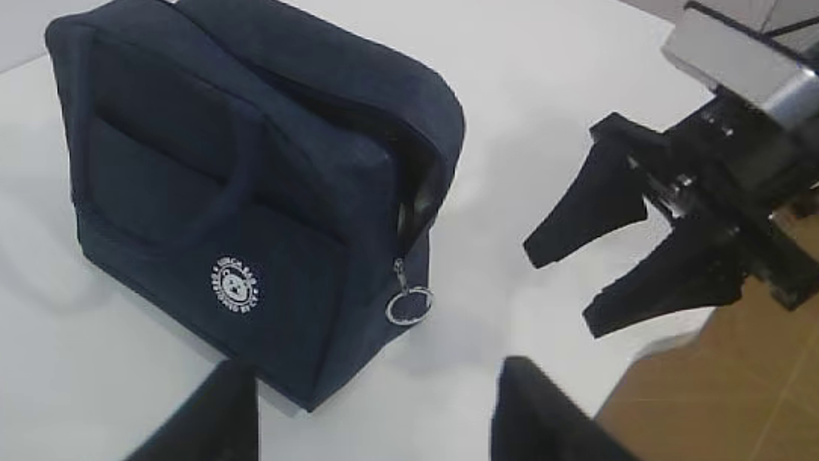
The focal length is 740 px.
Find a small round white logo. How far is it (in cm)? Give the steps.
Location: (236, 284)
Opposite edges: (218, 260), (251, 310)
Size in pixels = sqrt((251 - 218)^2 + (310 - 260)^2) = 60 px
True size: about 3.6 cm
Distance = focal length * true size / size in pixels = 740 * 3.6 / 60 = 44.4 cm
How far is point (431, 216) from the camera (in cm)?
42.0
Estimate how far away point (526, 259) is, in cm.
55.7
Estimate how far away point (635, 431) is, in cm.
132.8
